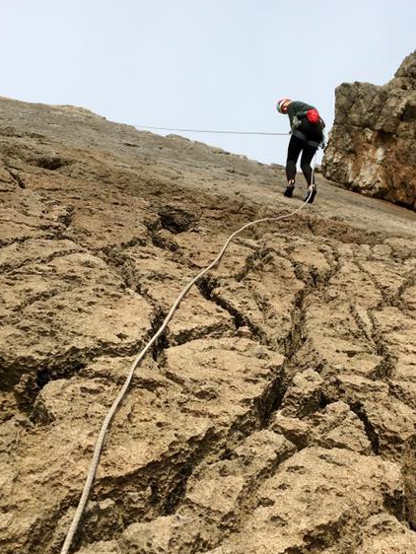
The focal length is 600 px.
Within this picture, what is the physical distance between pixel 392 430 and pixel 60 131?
5.57m

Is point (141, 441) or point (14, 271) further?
point (14, 271)

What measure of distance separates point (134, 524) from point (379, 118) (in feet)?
28.9

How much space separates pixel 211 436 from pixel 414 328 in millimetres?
1459

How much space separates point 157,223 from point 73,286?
4.11 ft

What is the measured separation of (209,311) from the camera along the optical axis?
3068mm

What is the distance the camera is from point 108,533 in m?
1.94

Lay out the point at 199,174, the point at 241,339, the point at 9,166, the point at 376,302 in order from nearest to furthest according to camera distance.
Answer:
the point at 241,339 → the point at 376,302 → the point at 9,166 → the point at 199,174

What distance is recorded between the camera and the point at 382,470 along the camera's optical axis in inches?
87.9

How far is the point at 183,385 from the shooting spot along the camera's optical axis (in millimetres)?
2490

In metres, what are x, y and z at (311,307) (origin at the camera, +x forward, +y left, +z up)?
(3.31, -0.58, -0.17)

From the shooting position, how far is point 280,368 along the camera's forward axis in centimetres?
273

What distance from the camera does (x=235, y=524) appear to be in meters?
1.98

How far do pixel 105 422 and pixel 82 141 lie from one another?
16.0 feet

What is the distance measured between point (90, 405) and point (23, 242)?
1.32 meters

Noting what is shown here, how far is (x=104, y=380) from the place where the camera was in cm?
243

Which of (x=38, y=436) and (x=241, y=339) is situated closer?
(x=38, y=436)

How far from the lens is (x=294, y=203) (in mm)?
5735

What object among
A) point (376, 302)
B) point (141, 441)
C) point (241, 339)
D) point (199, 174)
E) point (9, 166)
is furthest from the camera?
point (199, 174)

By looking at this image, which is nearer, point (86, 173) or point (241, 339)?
point (241, 339)

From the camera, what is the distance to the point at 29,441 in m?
2.17

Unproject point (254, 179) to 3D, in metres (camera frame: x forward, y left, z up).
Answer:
(7.19, -0.56, 1.15)

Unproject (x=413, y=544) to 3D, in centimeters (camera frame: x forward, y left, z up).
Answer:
(197, -71, -92)
